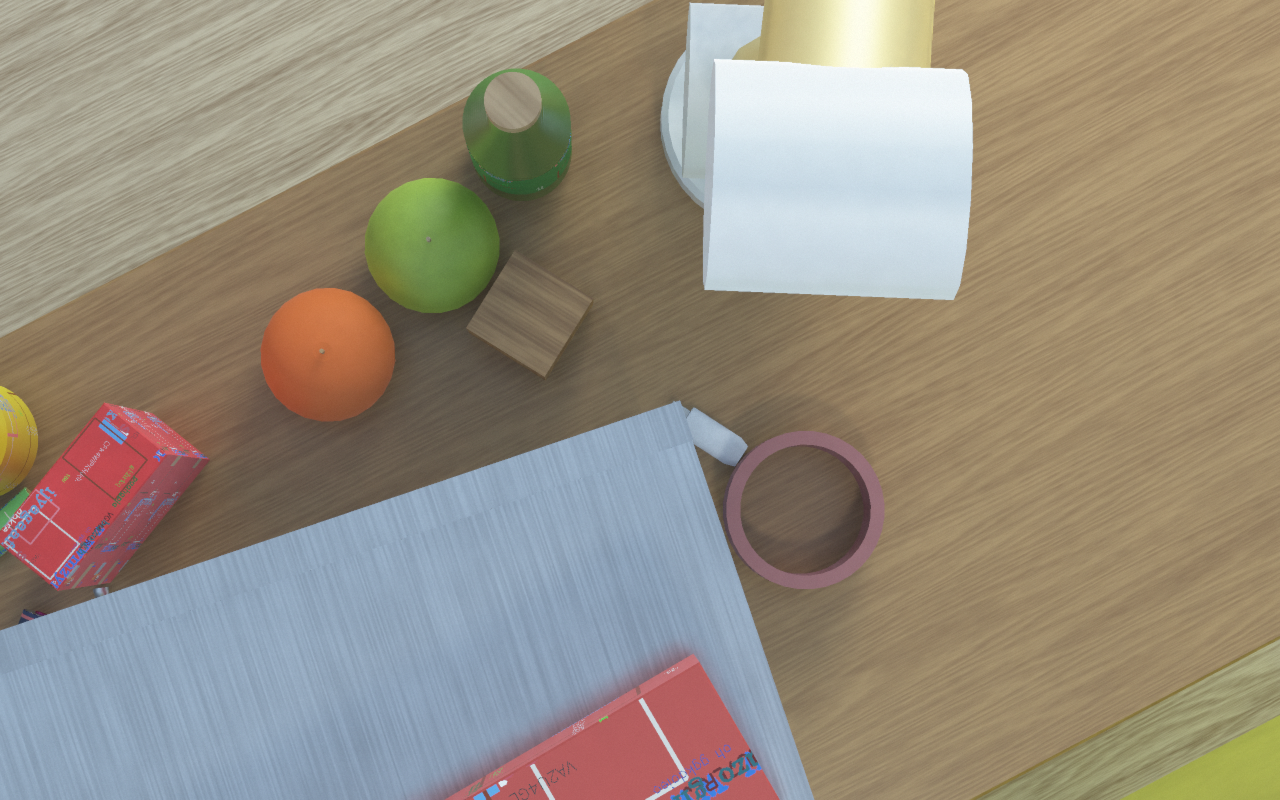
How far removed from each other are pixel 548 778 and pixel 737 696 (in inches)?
4.17

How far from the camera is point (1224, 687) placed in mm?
2589

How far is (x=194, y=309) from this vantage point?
6.049 feet

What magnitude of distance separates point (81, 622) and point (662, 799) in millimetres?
251

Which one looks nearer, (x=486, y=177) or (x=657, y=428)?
(x=657, y=428)

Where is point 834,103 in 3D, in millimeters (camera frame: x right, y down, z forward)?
(79, -121, 1267)

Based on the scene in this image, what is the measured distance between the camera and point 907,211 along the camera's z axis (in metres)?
1.26

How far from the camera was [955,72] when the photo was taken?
129.3 cm

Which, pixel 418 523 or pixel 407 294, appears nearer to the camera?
pixel 418 523

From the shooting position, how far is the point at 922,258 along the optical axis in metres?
1.27

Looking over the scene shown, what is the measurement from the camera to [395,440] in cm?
184.3

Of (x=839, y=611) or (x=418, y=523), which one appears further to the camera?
(x=839, y=611)

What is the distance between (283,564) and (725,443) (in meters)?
0.62

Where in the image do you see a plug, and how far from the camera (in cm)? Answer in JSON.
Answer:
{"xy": [714, 437], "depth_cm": 183.6}

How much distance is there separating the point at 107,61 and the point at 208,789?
1438 millimetres

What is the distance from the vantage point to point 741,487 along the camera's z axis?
5.898 ft

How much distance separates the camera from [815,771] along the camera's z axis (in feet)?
6.04

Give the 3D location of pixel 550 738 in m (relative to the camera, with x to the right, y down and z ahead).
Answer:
(-0.036, 0.136, 1.245)
